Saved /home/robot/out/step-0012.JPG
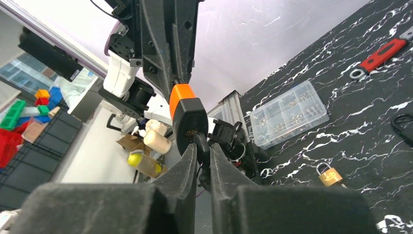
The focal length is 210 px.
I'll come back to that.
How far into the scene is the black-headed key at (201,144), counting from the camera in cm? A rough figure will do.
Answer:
14 cm
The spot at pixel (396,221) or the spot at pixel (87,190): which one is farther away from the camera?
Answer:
the spot at pixel (396,221)
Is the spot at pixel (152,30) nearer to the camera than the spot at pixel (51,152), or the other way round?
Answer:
the spot at pixel (152,30)
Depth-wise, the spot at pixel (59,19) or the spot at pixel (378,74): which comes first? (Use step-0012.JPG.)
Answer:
the spot at pixel (378,74)
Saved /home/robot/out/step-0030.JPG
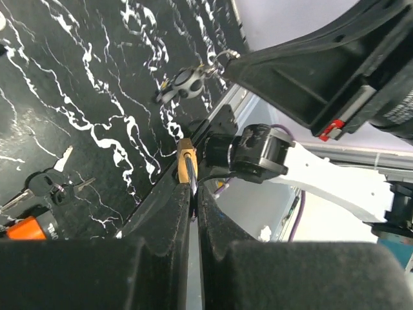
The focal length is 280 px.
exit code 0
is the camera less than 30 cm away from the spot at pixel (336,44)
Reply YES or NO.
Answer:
YES
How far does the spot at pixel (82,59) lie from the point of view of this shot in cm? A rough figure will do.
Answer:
31 cm
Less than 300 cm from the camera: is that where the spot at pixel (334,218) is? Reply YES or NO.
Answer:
YES
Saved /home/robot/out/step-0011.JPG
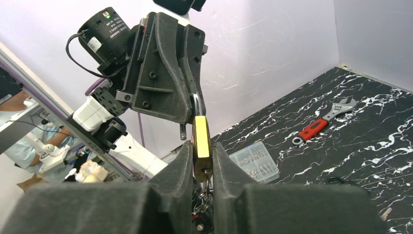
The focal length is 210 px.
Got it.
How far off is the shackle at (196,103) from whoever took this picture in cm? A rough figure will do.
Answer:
16 cm
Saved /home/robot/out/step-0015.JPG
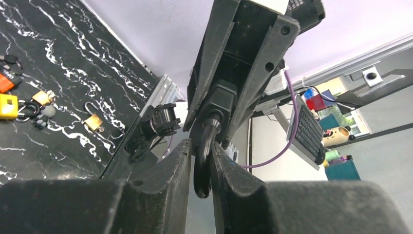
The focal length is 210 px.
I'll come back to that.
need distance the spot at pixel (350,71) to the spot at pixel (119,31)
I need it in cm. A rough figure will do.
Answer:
80 cm
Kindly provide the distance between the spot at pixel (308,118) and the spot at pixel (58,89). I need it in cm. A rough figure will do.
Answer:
81 cm
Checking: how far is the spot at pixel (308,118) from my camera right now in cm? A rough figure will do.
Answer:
80 cm
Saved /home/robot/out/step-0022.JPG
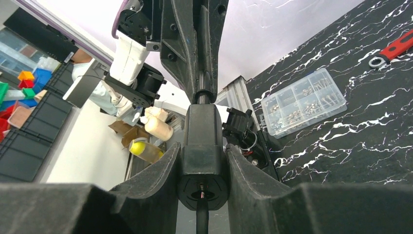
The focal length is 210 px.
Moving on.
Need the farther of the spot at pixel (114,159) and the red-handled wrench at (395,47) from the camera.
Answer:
the spot at pixel (114,159)
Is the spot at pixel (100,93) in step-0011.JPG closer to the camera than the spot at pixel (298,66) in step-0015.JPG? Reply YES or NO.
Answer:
YES
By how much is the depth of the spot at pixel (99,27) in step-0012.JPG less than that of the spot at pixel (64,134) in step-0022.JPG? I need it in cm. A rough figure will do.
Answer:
153 cm
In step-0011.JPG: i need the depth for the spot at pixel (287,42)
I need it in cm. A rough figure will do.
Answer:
81 cm
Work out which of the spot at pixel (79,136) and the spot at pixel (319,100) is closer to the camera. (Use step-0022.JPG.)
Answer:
the spot at pixel (319,100)
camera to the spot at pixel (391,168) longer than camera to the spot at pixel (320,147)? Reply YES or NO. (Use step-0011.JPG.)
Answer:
NO
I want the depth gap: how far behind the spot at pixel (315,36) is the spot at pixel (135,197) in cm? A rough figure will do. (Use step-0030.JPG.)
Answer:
19 cm
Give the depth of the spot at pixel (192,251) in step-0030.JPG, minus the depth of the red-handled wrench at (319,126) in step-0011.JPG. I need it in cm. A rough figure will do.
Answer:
-15 cm
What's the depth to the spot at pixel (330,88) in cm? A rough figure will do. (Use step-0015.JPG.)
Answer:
302 cm
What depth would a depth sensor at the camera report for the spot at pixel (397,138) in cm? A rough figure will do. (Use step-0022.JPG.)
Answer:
42 cm
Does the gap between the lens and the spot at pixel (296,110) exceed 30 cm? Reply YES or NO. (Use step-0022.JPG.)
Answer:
YES
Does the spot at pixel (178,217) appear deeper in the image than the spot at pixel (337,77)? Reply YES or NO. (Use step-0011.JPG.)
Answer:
NO
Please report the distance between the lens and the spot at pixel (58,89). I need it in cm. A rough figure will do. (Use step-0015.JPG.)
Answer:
51 cm
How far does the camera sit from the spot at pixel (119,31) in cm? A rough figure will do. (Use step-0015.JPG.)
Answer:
75 cm
